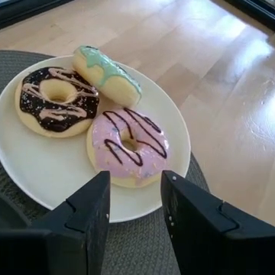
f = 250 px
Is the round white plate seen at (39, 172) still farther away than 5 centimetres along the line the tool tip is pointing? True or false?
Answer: True.
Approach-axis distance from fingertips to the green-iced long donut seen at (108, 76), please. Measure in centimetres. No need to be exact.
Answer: Approx. 13 centimetres.
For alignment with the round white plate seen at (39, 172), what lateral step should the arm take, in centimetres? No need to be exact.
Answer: Best guess: 7 centimetres left.
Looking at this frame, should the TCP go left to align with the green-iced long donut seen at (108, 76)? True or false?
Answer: True.
